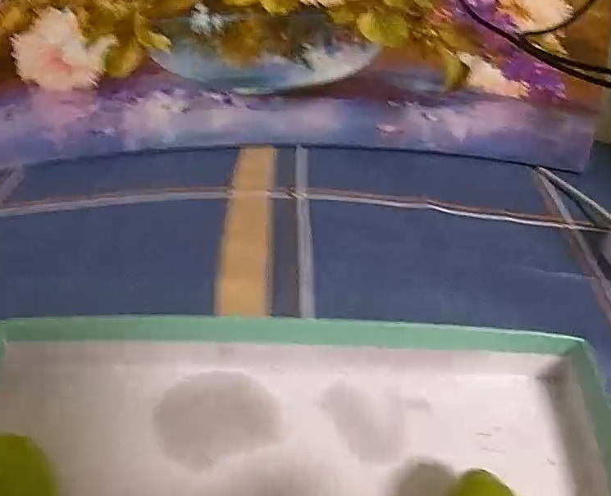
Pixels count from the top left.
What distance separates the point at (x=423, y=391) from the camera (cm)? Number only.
22.6

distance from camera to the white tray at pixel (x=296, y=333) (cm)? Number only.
22.2

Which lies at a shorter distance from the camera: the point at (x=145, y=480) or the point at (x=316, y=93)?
point at (x=145, y=480)

